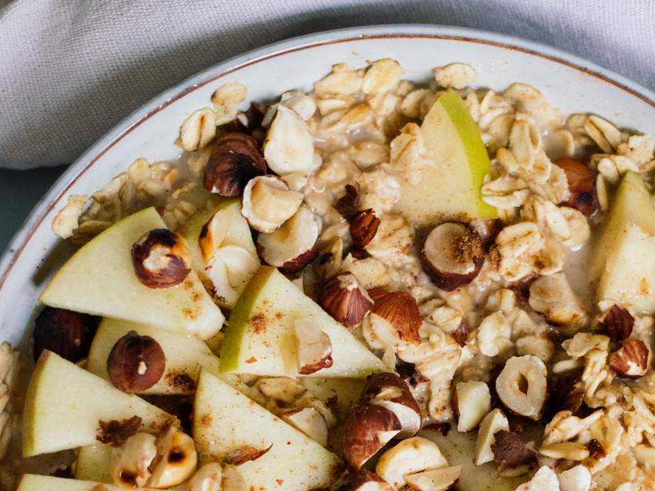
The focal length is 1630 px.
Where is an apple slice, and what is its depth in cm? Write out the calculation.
Location: (123, 288)
Opposite edges: (67, 260), (223, 318)
Apparent span = √((223 - 67)² + (318 - 260)²) = 166 px
True span ≈ 3.3 cm
Depth = focal length · true span / apparent span = 1630 · 3.3 / 166 = 32.4 cm
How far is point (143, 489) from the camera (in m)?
0.318
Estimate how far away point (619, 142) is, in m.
0.346
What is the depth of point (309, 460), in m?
0.325
